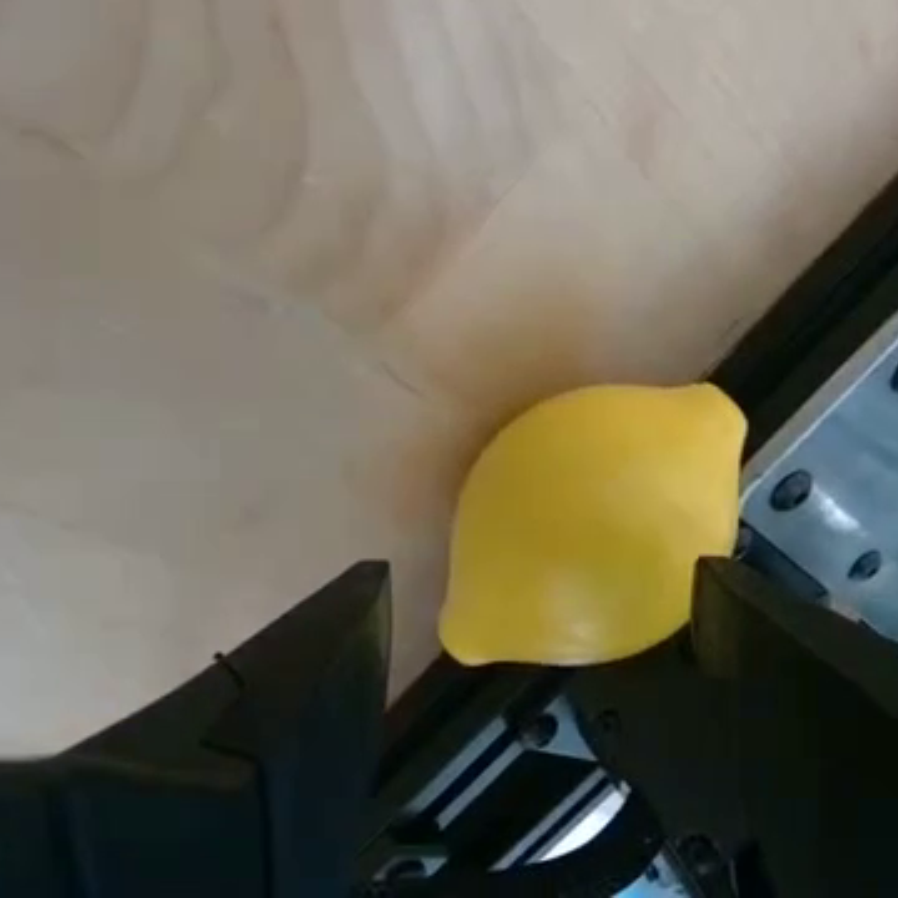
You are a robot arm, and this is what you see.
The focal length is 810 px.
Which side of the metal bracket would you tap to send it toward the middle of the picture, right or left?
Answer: Right.
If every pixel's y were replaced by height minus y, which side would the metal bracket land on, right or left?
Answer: Right.
